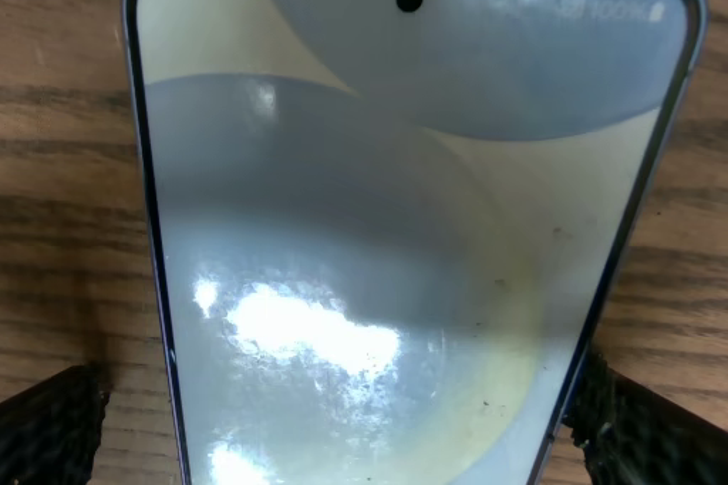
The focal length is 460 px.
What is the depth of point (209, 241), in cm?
8.0
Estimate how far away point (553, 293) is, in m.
0.08
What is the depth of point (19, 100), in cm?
7.4
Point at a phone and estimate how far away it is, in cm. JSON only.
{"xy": [404, 123], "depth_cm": 7.0}
